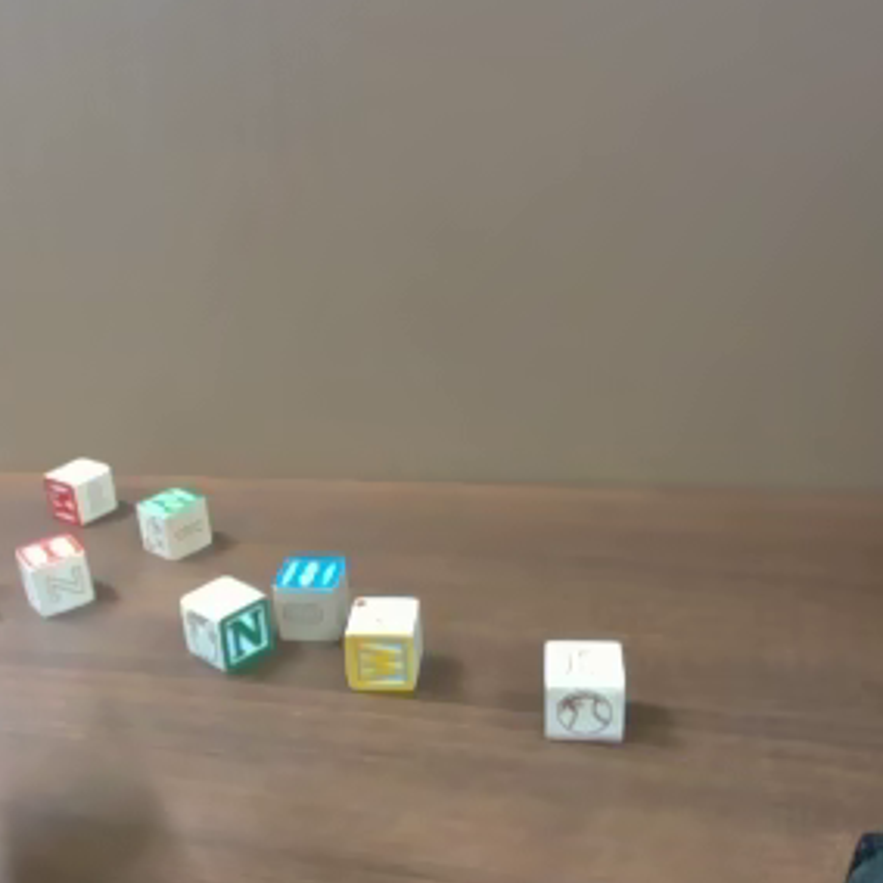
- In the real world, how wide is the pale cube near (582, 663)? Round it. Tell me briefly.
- Somewhere near 1 in.
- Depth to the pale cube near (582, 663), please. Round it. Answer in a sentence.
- It's 16 in away.
